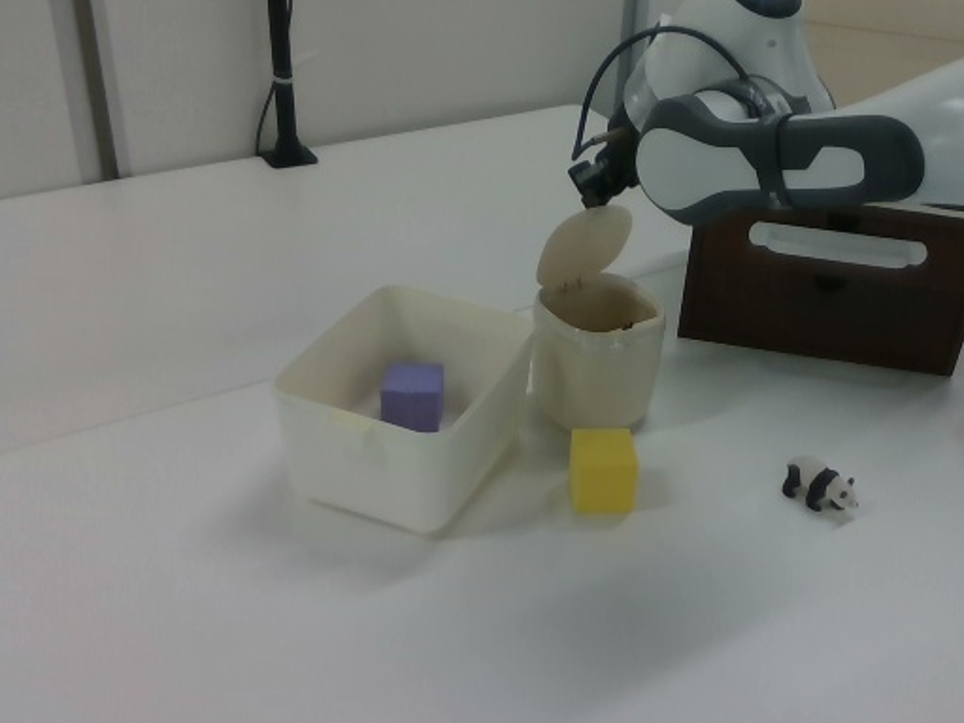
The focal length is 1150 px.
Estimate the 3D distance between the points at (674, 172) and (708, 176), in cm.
2.9
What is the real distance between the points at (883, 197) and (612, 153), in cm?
36.9
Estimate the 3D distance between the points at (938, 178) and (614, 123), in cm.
39.2
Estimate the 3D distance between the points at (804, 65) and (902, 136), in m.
0.193
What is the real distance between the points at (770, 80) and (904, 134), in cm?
19.3
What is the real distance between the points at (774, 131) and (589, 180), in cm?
33.7
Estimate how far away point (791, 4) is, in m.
0.907
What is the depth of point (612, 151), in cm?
108.8
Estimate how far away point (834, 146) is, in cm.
78.6
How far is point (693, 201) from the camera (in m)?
0.891
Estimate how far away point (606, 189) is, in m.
1.158
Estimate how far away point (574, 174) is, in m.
1.111
